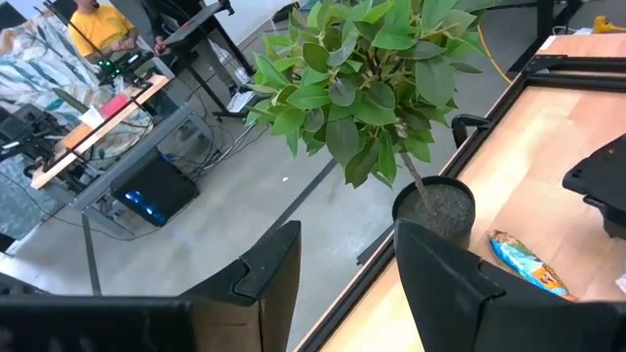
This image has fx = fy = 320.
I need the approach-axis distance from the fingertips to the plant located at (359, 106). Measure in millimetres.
158 mm

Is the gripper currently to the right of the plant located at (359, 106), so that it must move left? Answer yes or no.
no

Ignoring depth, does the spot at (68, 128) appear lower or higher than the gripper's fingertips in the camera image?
higher

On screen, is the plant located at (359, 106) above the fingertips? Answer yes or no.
yes

